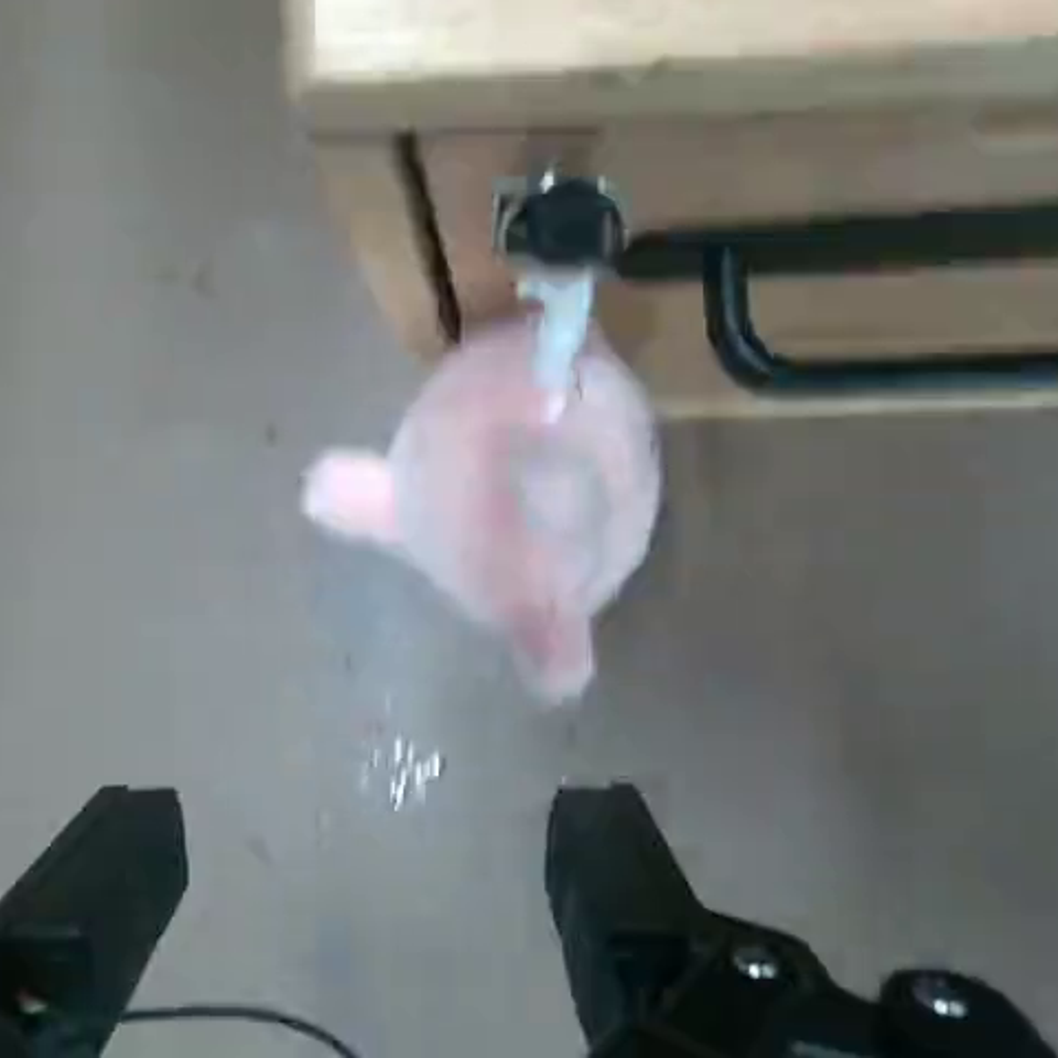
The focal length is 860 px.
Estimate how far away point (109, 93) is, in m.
0.464
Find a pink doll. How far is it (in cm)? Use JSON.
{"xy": [519, 499], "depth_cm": 18.6}
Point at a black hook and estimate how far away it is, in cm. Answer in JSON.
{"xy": [554, 221], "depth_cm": 15.2}
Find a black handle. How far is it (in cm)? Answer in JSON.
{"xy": [862, 243], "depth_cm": 18.3}
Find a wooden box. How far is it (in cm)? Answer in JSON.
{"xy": [708, 67], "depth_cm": 11.3}
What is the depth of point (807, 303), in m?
0.238
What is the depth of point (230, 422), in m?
0.454
